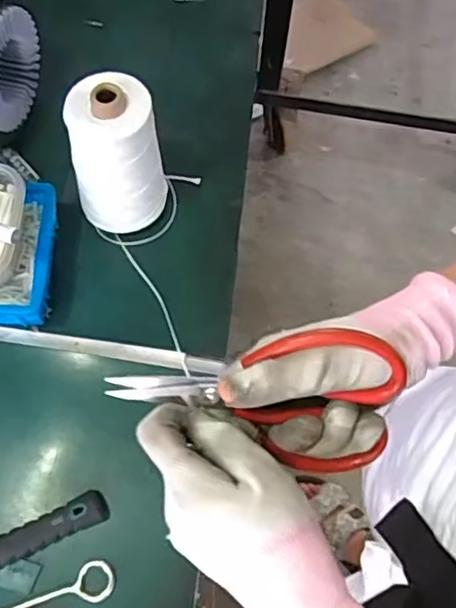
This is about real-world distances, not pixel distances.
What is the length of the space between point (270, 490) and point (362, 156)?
134.6 cm

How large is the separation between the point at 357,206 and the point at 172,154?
905mm

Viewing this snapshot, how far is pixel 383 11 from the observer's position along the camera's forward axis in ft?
5.559

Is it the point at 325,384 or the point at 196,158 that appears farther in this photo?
the point at 196,158

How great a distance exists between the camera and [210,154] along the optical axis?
69.9 centimetres

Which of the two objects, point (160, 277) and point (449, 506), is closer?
point (449, 506)

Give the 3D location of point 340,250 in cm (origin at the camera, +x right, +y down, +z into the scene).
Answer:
(26.2, -13.2, 146.3)

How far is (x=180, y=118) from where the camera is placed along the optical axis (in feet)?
2.331

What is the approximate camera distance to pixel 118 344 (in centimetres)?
61.4

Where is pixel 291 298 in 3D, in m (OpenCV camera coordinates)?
(0.140, -0.016, 1.399)

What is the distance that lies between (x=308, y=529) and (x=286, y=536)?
13mm

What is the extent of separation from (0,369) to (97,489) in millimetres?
157

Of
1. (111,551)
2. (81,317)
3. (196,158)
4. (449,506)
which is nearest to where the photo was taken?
(449,506)

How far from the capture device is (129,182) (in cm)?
57.6

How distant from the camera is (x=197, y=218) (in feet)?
2.159

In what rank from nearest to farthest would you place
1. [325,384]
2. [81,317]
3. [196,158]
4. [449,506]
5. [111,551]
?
[325,384] < [449,506] < [111,551] < [81,317] < [196,158]

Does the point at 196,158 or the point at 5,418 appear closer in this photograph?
the point at 5,418

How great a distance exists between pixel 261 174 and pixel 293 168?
0.083 m

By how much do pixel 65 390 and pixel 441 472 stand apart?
34.7 centimetres

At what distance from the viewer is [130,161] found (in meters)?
0.551

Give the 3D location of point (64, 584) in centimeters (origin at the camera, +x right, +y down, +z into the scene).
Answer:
(-14.7, 24.8, 54.1)

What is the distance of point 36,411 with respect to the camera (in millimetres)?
603

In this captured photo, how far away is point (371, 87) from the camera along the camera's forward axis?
1602mm
